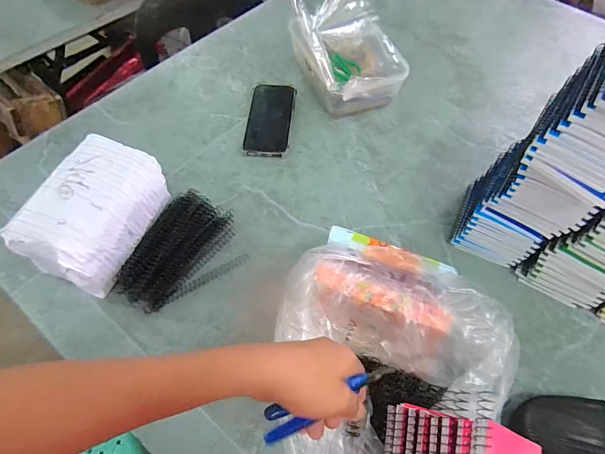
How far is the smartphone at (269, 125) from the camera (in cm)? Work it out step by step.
Opposite edges: (274, 85), (263, 156)
Actual span parallel to the image plane ≈ 12.8 cm
Span in the image = √((274 - 263)² + (156 - 85)²) = 72 px
Focal length ≈ 370 px
Distance = focal length · actual span / span in the image = 370 · 12.8 / 72 = 65.8 cm
